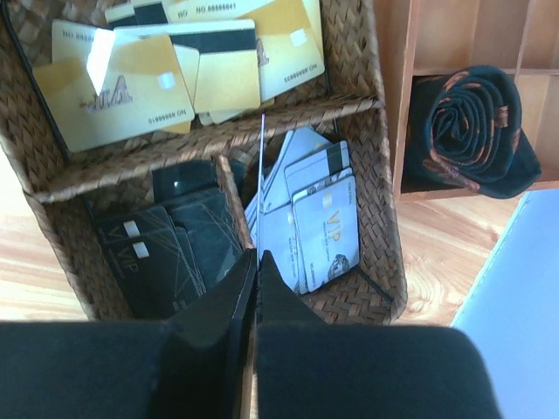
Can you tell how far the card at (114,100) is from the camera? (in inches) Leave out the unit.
9.4
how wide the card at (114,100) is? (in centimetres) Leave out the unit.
5.6
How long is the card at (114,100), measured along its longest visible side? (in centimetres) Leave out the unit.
8.5
